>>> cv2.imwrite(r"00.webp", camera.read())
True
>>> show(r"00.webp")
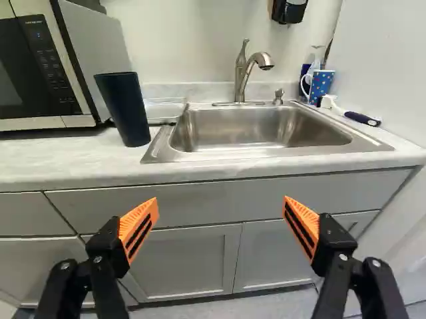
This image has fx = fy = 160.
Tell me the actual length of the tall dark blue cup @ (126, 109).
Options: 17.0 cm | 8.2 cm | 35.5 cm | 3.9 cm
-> 17.0 cm
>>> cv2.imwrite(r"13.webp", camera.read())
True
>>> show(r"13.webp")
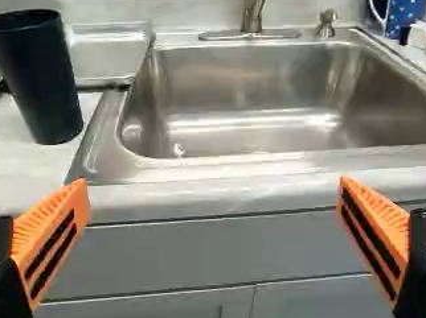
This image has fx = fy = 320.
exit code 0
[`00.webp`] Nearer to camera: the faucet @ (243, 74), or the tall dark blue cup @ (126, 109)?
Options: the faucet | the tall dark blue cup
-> the tall dark blue cup
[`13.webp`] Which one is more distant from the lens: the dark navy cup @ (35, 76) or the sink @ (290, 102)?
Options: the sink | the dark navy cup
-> the sink
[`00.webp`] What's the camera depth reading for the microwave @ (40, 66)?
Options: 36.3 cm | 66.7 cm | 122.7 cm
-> 36.3 cm
